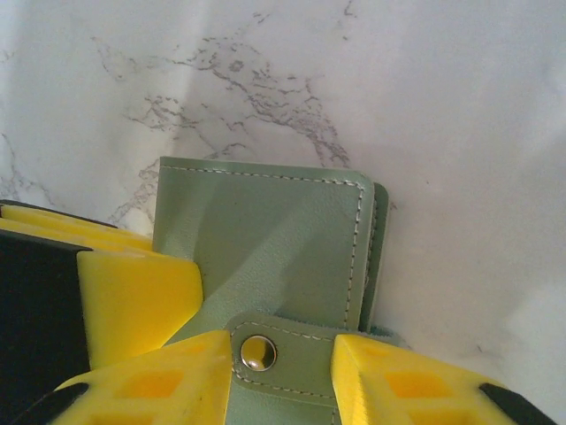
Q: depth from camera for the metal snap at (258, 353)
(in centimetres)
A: 9.8 cm
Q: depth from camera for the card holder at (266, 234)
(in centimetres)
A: 9.8 cm
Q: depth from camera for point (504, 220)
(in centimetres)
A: 8.4 cm
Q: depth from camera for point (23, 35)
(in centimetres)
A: 18.9 cm
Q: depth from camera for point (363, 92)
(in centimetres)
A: 9.9 cm
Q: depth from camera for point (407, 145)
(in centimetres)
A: 9.4 cm
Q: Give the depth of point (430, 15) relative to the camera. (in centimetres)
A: 8.9 cm
